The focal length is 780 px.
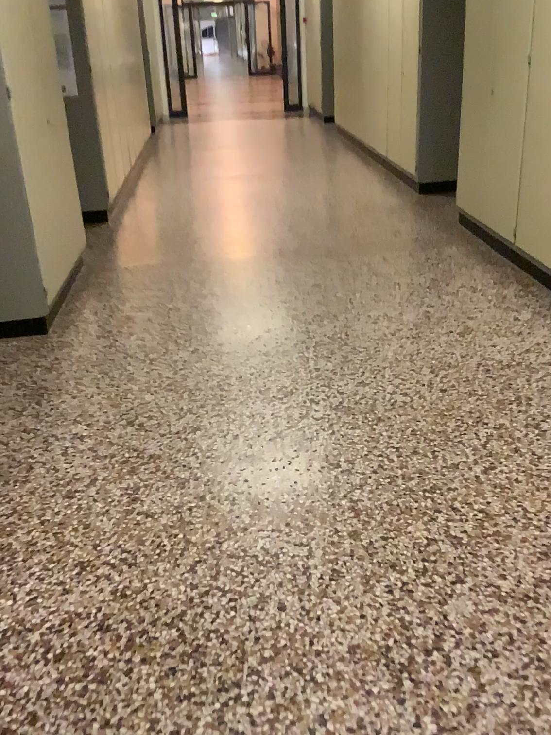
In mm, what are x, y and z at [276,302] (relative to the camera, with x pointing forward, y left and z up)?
(4281, -5, 357)

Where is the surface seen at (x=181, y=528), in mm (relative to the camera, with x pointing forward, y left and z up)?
(2348, 285, -490)

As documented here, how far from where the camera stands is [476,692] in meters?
1.70

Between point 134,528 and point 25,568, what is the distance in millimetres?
335

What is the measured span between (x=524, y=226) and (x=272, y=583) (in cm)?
301

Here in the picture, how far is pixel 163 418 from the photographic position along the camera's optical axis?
3016 mm

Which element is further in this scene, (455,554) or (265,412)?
(265,412)

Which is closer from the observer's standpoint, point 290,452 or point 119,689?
point 119,689

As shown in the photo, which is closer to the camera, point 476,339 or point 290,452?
point 290,452

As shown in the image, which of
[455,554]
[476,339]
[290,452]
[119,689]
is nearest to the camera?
[119,689]

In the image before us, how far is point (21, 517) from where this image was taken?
2428 millimetres

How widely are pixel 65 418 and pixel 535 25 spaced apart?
310cm

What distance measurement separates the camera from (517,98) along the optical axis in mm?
4355

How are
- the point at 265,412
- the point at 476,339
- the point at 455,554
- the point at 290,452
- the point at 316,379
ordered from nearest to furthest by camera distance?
the point at 455,554 < the point at 290,452 < the point at 265,412 < the point at 316,379 < the point at 476,339

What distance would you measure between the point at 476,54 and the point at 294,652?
431 cm

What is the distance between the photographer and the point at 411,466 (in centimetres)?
261

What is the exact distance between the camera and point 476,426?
2.83 metres

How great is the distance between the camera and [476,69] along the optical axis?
16.3 feet

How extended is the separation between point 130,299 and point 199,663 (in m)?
2.91

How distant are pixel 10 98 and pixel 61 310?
46.3 inches

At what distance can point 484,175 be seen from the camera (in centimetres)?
494

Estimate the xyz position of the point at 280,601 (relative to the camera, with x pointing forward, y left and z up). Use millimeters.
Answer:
(2017, -12, -612)

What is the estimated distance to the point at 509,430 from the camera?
2794 millimetres
